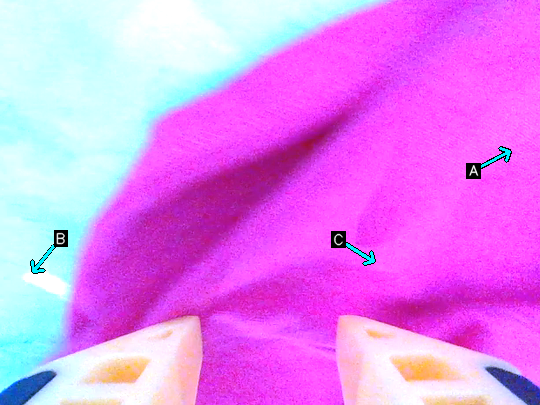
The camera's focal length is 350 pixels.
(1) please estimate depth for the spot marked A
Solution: approximately 12 cm
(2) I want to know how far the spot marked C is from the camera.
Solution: approximately 12 cm
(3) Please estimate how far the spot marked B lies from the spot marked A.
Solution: approximately 16 cm
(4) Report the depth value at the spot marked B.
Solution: approximately 10 cm
